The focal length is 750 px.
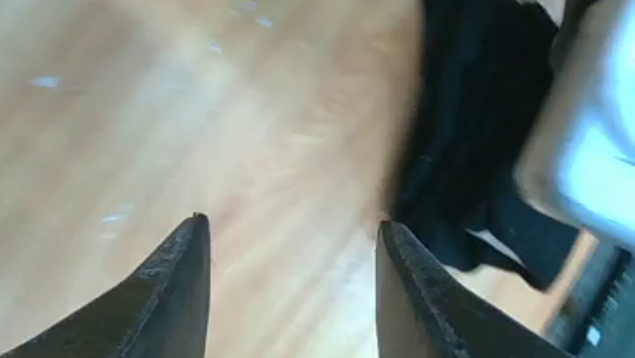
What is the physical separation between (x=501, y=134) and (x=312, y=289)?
0.267 ft

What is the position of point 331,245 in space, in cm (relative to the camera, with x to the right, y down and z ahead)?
(0.4, 2.2, 24.9)

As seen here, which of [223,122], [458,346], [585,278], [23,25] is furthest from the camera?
[585,278]

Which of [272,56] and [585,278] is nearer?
[272,56]

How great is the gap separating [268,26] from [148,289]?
0.129 meters

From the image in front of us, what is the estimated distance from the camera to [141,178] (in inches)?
7.91

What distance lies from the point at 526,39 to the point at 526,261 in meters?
0.076

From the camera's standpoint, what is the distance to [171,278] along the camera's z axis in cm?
10.7

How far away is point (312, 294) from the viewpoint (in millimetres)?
248

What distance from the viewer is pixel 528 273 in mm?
264

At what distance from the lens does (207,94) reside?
209mm

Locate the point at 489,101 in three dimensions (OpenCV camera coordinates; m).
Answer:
(0.058, -0.026, 0.256)

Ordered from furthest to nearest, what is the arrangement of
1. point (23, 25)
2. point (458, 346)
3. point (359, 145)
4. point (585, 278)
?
point (585, 278) → point (359, 145) → point (23, 25) → point (458, 346)

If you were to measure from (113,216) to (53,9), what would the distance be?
5.5cm

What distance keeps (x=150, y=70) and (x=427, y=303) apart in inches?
4.76

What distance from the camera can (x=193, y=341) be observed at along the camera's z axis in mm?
115

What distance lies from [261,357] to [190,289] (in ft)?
0.431

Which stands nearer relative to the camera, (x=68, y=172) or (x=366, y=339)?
(x=68, y=172)

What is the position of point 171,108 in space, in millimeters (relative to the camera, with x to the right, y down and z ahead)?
(-40, -19, 203)

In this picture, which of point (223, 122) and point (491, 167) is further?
point (491, 167)

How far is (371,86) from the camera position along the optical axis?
0.247m

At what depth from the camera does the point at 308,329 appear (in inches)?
9.83

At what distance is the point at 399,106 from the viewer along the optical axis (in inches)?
10.11
